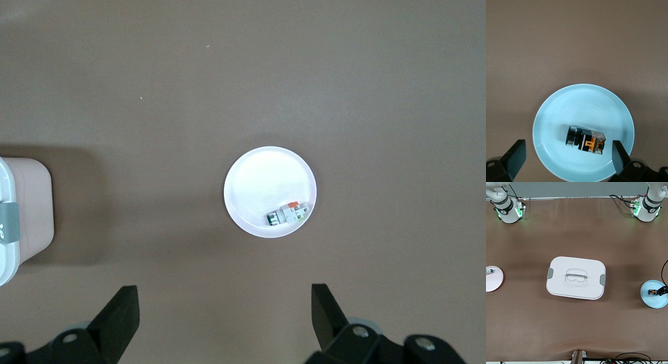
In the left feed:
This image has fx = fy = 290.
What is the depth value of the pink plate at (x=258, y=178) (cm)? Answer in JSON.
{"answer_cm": 59.6}

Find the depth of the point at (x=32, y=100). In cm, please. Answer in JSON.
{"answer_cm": 59.2}

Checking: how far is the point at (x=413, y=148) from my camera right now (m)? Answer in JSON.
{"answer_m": 0.586}

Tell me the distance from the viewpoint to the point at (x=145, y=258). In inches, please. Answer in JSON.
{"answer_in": 24.6}

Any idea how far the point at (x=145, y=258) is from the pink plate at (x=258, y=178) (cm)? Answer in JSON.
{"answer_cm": 29.5}

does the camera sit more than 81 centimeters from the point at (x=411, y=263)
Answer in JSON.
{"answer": false}

